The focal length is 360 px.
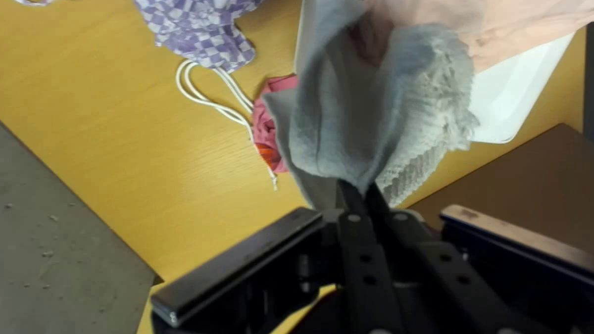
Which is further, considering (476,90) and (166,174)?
(166,174)

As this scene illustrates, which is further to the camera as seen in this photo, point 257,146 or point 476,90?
point 257,146

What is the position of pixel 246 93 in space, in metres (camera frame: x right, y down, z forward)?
(-0.081, -0.118, 0.579)

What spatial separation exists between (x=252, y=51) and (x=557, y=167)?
52.3 cm

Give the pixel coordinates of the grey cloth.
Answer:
(346, 121)

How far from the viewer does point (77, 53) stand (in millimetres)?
535

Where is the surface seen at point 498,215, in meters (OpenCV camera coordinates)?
(0.337, 0.082, 0.607)

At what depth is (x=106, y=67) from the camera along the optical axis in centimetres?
54.7

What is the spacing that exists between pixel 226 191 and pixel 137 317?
0.321 metres

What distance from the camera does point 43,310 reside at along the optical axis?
1.835 ft

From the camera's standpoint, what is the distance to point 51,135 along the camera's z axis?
2.002 ft

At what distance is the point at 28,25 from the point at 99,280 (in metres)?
0.442

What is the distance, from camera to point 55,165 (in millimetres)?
645

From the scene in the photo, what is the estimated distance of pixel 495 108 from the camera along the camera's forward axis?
0.430 metres

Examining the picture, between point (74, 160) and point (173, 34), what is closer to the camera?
point (173, 34)

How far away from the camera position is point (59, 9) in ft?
1.641

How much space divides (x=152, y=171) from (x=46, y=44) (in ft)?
0.822

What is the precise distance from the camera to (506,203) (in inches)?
24.15
